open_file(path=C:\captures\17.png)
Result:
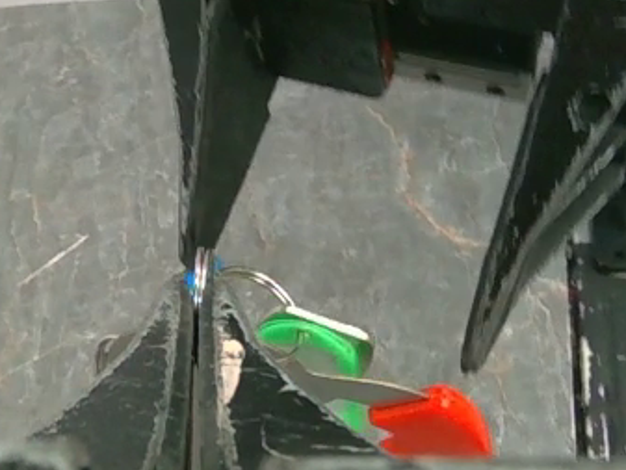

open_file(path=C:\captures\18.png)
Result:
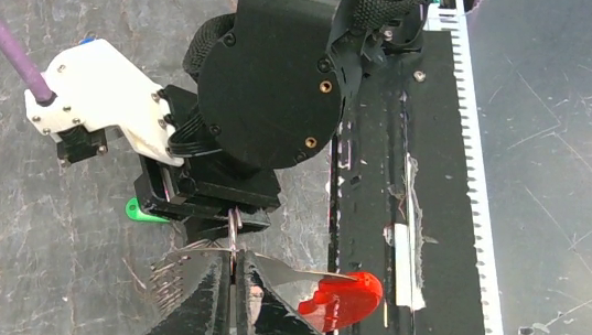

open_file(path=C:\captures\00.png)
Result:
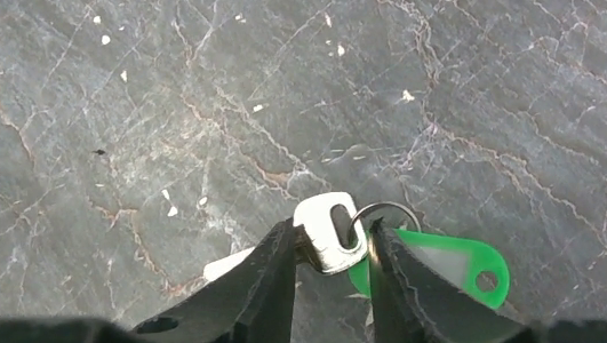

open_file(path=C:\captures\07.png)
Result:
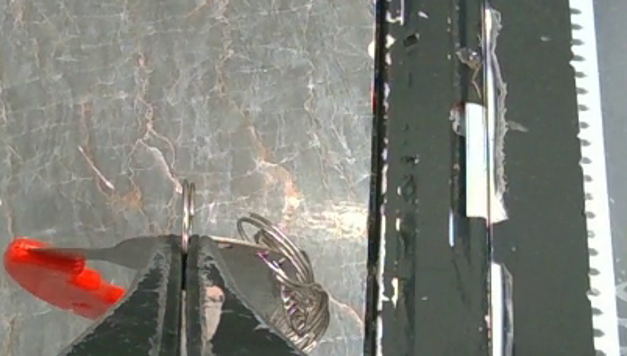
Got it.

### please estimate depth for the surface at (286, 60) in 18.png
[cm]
The depth is 16.9 centimetres.

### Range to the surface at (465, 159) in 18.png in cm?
It's roughly 44.6 centimetres from the lens.

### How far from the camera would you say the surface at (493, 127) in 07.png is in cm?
41.7 centimetres.

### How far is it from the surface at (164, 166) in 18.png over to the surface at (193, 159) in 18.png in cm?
Somewhere around 1.6 centimetres.

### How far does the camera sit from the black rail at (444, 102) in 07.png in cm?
The black rail at (444, 102) in 07.png sits about 42.0 centimetres away.

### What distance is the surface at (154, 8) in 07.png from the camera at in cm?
I'd say 41.3 centimetres.

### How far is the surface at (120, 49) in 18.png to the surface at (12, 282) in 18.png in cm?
About 25.8 centimetres.

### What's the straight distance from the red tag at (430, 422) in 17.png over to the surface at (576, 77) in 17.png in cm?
About 8.5 centimetres.

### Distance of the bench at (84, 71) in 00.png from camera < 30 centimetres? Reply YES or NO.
YES

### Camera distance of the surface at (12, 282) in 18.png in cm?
That's 36.5 centimetres.

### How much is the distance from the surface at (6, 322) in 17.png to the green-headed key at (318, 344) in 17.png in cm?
49.9 centimetres

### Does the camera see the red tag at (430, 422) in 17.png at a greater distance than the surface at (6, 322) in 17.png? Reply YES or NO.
NO

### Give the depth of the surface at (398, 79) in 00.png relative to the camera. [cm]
Approximately 15.8 centimetres.

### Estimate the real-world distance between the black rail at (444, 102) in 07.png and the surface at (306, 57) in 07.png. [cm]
About 8.6 centimetres, straight-line.

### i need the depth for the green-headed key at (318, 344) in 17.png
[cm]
Close to 16.7 centimetres.

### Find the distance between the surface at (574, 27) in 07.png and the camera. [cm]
The surface at (574, 27) in 07.png sits about 44.5 centimetres away.

